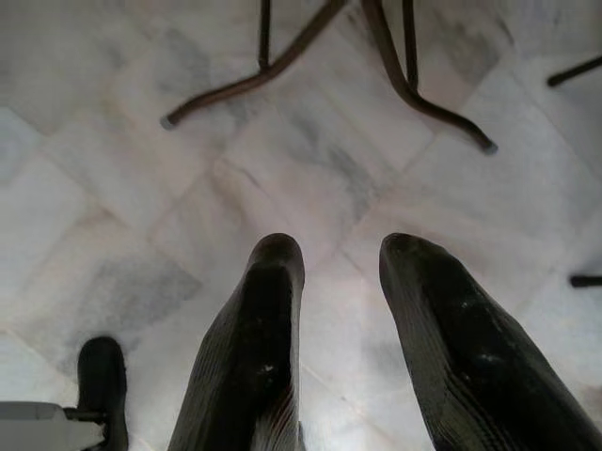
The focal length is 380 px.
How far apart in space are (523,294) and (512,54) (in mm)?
534

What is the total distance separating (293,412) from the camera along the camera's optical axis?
0.063 metres

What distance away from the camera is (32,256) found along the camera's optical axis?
2.165ft

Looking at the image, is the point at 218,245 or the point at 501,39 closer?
the point at 218,245

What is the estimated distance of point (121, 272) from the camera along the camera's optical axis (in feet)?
2.161

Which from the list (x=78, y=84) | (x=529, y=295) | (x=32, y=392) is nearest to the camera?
(x=32, y=392)

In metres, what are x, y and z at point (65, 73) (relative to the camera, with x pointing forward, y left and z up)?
(0.826, 0.518, 0.327)

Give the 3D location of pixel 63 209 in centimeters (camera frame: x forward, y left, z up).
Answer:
(68.4, 43.1, 2.3)

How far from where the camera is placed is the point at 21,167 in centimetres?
71.5

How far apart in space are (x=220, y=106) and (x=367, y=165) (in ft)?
1.028

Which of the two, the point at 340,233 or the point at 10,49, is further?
the point at 10,49

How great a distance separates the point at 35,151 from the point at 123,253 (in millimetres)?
289

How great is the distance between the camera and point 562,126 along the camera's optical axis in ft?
2.667

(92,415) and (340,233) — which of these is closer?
(92,415)

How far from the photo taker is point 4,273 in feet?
2.134

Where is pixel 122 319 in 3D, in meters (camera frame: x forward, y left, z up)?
(0.640, 0.303, -0.164)

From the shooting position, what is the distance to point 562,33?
2.816 ft

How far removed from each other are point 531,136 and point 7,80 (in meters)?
1.132

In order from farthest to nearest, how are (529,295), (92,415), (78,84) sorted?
(78,84) > (529,295) > (92,415)

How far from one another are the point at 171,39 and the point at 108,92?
0.589 feet

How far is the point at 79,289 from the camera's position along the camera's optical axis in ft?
2.129

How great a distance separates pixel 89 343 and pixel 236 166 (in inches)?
15.32

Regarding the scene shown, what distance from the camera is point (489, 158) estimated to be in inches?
30.05
